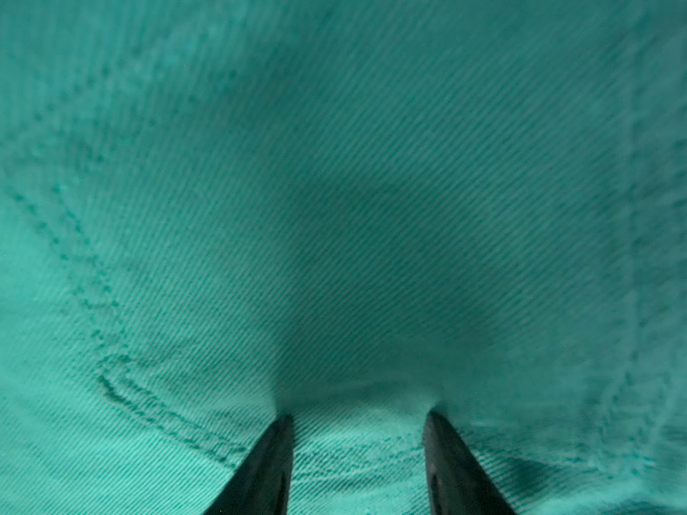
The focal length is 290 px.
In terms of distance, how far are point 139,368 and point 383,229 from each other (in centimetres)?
8.4

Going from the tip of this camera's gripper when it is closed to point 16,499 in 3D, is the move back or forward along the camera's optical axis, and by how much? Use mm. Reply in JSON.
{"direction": "forward", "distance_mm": 19}

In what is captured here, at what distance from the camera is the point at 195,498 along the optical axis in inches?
4.32

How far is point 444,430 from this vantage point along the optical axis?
82 mm

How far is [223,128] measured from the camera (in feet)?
0.22

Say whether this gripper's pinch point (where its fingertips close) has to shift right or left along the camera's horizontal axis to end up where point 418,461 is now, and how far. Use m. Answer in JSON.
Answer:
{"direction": "right", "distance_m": 0.022}

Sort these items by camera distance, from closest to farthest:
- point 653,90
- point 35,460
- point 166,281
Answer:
point 653,90 < point 166,281 < point 35,460

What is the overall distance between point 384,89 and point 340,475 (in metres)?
0.12

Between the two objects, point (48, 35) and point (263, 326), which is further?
point (263, 326)

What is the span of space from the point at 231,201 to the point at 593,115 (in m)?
0.09

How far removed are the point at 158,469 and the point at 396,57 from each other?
14.4 cm

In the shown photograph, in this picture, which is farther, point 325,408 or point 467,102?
point 325,408

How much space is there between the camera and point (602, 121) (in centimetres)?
6.1

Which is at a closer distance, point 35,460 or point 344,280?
point 344,280

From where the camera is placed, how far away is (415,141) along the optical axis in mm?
69

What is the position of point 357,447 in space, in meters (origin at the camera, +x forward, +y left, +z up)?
(0.099, -0.005, -0.062)

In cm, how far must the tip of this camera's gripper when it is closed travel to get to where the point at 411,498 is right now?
4.0

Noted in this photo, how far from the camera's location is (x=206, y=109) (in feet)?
0.21

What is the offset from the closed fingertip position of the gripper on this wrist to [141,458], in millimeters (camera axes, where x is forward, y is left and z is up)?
(10, 77, -15)

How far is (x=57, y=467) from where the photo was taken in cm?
10.9

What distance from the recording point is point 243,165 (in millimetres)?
71

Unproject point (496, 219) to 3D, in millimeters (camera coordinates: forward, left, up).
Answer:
(73, -39, 9)

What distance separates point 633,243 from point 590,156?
2.4 centimetres

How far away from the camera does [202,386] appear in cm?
9.4

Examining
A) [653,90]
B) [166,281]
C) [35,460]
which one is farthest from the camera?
[35,460]

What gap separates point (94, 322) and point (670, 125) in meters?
0.15

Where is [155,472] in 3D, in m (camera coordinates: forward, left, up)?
(0.107, 0.068, -0.073)
